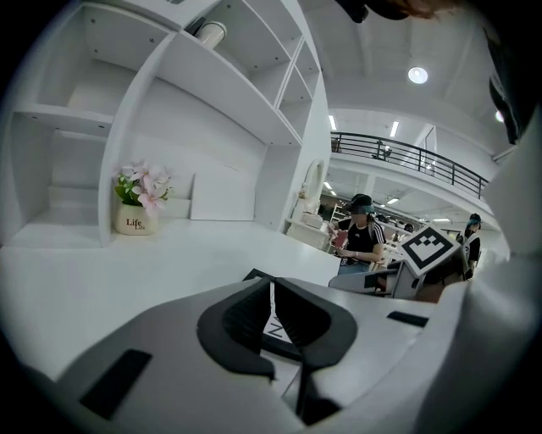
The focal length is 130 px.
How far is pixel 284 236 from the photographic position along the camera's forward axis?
0.660m

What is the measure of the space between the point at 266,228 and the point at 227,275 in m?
0.499

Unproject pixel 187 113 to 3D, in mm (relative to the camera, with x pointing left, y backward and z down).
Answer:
(323, -361, -403)

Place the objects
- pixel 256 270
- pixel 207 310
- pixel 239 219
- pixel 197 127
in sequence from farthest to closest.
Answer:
pixel 239 219 → pixel 197 127 → pixel 256 270 → pixel 207 310

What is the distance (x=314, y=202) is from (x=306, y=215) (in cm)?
62.6

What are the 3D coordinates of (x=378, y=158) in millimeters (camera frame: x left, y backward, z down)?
(-3111, -2849, -1676)

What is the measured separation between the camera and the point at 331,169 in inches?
140.78

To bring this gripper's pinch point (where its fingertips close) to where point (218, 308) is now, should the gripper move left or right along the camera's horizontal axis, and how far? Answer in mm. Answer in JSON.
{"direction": "left", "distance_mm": 37}

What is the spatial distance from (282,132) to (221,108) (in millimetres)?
301

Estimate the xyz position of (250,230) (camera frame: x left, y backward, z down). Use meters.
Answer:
(0.098, -0.597, 0.066)

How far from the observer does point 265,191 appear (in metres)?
0.767

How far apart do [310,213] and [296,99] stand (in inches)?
48.57

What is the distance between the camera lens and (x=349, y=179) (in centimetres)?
376.5

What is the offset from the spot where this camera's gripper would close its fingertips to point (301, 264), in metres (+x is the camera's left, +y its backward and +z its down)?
(-0.090, -0.287, 0.100)

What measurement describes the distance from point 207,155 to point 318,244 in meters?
1.100

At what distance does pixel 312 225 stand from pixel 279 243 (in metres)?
0.761

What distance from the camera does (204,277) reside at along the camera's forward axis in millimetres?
214

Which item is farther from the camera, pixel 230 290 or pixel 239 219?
pixel 239 219

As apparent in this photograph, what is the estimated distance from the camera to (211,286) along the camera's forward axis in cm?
19.9

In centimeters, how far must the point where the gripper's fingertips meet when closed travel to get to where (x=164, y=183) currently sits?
34.1

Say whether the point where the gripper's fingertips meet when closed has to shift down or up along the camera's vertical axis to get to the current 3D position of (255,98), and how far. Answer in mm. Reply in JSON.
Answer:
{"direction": "up", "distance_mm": 461}

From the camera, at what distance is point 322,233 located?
44.16 inches

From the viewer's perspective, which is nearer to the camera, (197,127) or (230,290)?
(230,290)

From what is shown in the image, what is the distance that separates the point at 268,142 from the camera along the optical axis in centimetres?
71.6

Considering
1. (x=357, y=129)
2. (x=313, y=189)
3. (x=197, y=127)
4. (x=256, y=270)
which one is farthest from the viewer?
(x=357, y=129)

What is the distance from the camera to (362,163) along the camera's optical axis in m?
2.844
